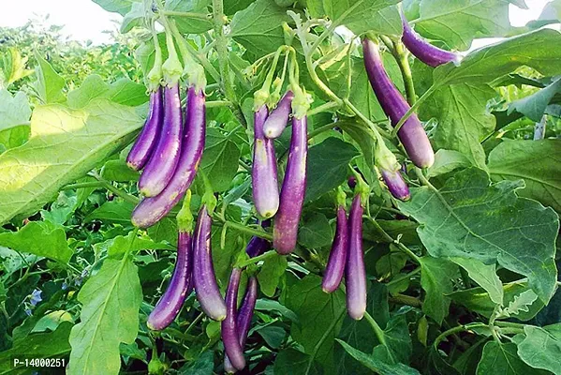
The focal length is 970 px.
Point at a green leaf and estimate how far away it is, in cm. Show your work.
Pixel: (488, 226)
Endpoints: (413, 194), (553, 254)
Apparent span = √((553 - 413)² + (254 - 194)²) = 152 px
Actual span ≈ 19.1 cm
Depth = focal length · actual span / apparent span = 970 · 19.1 / 152 = 121.9 cm
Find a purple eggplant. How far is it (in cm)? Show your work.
Pixel: (184, 166)
Endpoints: (148, 226), (202, 93)
Apparent span = √((202 - 148)² + (226 - 93)²) = 144 px
Actual span ≈ 17.2 cm
Depth = focal length · actual span / apparent span = 970 · 17.2 / 144 = 115.9 cm
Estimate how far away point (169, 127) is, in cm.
116.9
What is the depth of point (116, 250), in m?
1.517
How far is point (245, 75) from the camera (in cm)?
139.1
